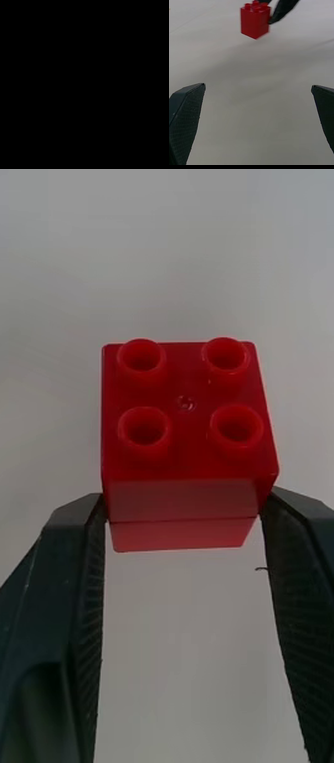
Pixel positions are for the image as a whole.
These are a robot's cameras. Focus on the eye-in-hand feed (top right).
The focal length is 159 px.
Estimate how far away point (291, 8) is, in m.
0.248
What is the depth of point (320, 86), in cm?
9.7
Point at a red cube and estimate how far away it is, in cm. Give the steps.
Pixel: (255, 19)
Edge pixels: (253, 38), (256, 0)
Size in pixels = √((256 − 253)² + (38 − 0)²) = 38 px
Physical size ≈ 5.7 cm
Distance = focal length × physical size ÷ size in pixels = 159 × 5.7 ÷ 38 = 23.9 cm
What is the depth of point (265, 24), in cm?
25.3
